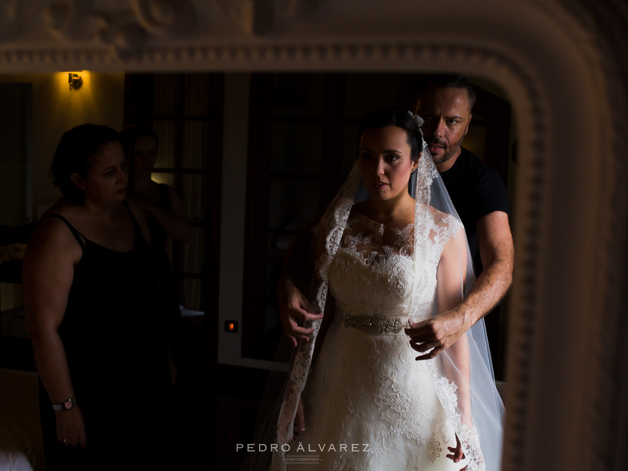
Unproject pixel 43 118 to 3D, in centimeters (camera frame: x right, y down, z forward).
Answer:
(-228, -98, 467)

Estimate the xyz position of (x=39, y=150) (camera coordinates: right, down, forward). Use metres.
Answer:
(-2.34, -0.73, 4.74)

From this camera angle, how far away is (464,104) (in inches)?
70.3

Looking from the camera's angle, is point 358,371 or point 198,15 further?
point 358,371

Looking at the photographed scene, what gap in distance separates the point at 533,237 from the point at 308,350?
1.29 meters

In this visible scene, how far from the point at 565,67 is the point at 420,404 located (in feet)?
4.22

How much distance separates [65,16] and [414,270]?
1.24 meters

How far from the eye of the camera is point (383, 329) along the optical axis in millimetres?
1689

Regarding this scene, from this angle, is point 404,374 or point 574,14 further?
point 404,374

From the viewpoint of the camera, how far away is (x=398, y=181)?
1.67 meters

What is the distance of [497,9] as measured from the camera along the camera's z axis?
0.51 metres

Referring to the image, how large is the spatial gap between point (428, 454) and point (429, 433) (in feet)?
0.18

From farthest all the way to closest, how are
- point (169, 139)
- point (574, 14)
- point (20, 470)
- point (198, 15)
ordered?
1. point (169, 139)
2. point (20, 470)
3. point (198, 15)
4. point (574, 14)

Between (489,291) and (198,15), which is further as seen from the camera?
(489,291)

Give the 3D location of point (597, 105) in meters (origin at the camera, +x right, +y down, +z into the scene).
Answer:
(0.25, -0.12, 0.50)

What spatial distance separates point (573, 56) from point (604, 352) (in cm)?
27

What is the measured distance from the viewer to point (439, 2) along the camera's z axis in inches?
20.5

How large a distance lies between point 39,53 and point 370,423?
1326mm

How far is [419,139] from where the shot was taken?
1675 mm

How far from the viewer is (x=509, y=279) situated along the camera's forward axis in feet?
5.36

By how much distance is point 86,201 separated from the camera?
1.83m

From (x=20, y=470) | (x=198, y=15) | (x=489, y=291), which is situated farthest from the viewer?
(x=20, y=470)

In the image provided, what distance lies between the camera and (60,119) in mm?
4631
